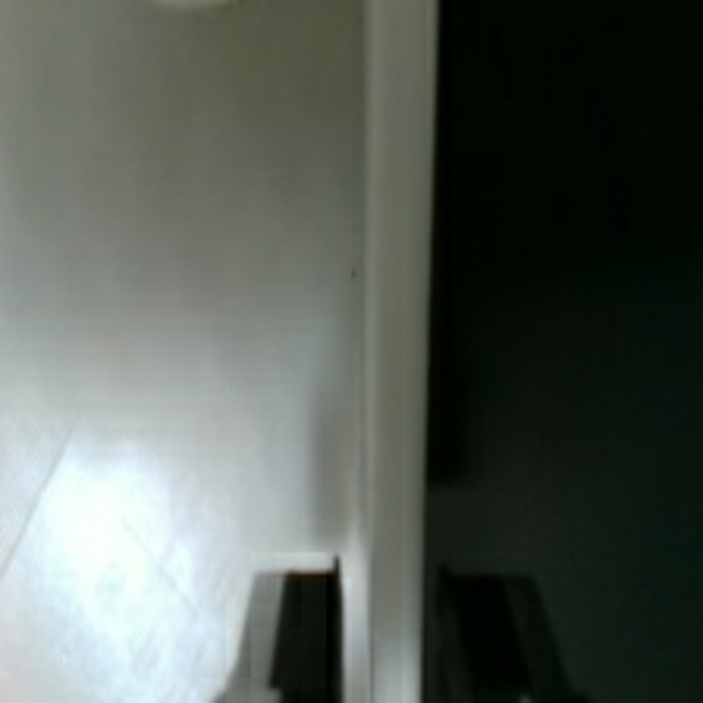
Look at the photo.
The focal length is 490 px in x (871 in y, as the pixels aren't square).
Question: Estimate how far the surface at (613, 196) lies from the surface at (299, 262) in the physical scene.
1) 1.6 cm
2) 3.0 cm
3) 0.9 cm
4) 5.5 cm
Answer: 4)

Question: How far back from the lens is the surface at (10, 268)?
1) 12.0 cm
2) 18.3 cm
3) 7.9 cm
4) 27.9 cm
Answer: 3)

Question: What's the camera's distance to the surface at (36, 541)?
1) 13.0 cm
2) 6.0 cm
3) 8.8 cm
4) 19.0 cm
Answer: 3)

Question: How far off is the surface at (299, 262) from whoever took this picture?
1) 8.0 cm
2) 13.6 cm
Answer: 1)

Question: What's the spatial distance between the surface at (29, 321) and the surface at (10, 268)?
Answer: 0.5 cm

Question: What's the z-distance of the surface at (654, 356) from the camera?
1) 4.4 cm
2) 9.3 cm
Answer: 2)

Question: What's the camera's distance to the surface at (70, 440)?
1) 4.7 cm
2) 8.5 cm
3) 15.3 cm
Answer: 2)

